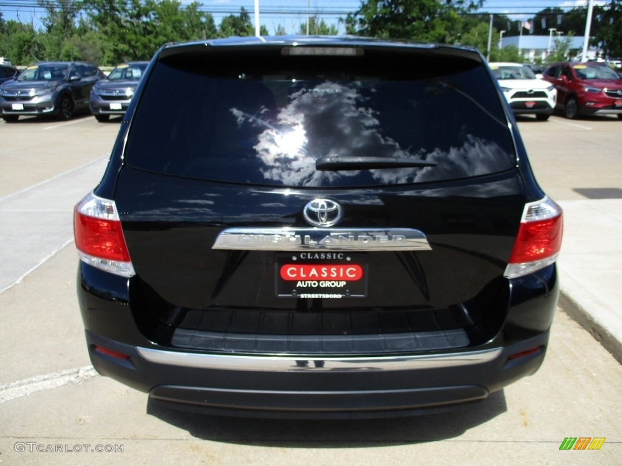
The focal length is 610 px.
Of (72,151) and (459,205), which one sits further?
(72,151)

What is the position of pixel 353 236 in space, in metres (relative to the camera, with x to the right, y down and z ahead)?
(0.17, 0.01, 2.41)

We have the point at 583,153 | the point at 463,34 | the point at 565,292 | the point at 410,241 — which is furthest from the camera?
the point at 463,34

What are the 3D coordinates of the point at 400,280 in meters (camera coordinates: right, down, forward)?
(0.37, 0.20, 2.51)

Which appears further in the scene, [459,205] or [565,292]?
[565,292]

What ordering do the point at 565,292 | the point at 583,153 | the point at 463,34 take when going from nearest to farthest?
the point at 565,292, the point at 583,153, the point at 463,34

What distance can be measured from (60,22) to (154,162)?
84140mm

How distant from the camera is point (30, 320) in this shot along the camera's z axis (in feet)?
14.6

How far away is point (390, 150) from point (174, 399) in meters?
1.38

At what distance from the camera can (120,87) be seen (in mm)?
17953

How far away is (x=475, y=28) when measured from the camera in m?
63.1

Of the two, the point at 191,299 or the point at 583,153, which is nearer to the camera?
the point at 191,299

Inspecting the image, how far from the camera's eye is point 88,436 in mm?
3074

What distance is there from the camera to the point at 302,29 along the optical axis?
51438 mm

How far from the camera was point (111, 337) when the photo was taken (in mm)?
2615

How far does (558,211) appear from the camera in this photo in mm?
2734

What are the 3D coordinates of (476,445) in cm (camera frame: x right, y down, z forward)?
(82, 105, 301)

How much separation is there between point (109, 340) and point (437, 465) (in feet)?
5.26

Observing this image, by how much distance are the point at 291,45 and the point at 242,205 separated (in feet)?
2.47

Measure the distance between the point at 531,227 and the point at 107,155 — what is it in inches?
418

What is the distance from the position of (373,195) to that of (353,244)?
0.22 meters

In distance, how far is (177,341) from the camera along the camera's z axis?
8.27ft

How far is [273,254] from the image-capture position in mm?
2453
